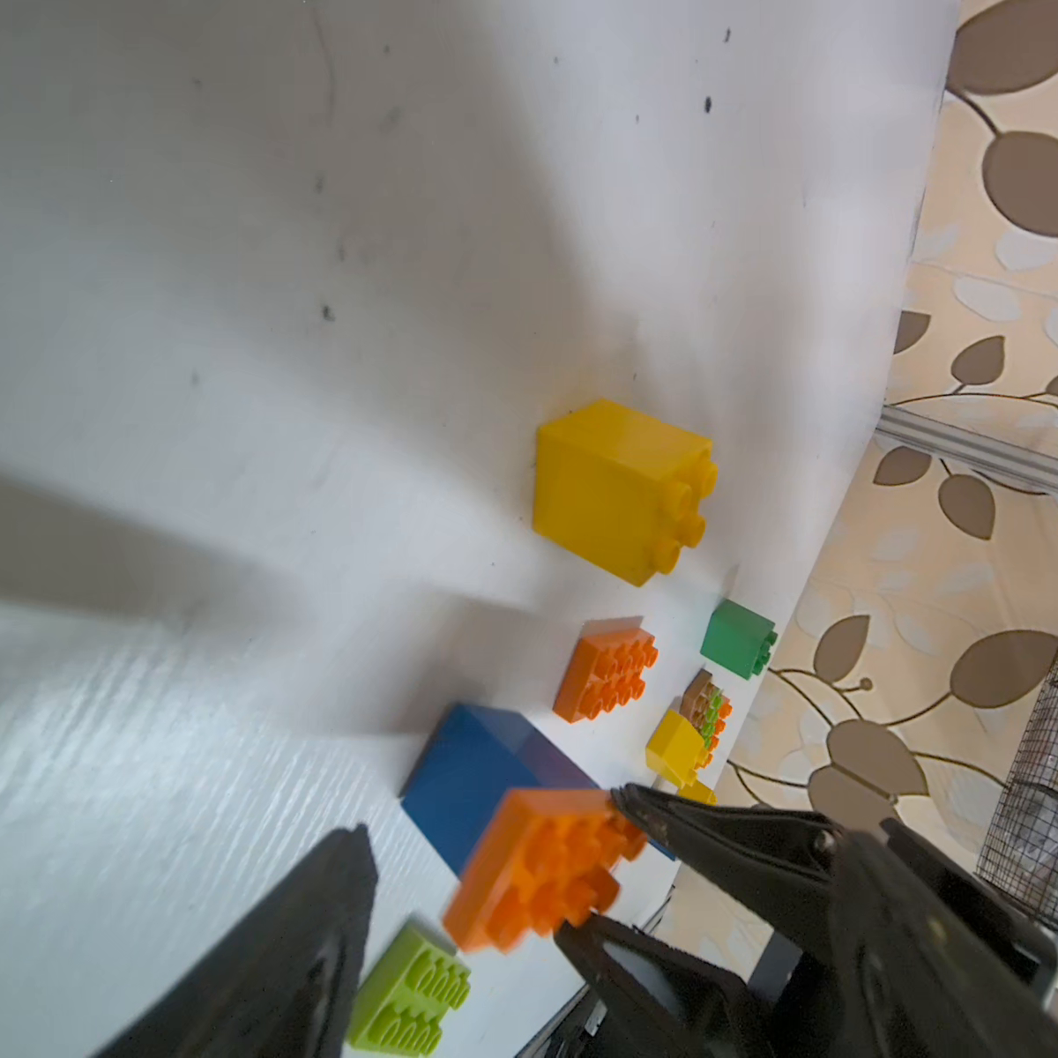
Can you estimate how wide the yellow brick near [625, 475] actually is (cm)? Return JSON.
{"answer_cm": 4.9}
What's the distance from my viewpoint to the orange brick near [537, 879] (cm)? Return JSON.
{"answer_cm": 14.9}
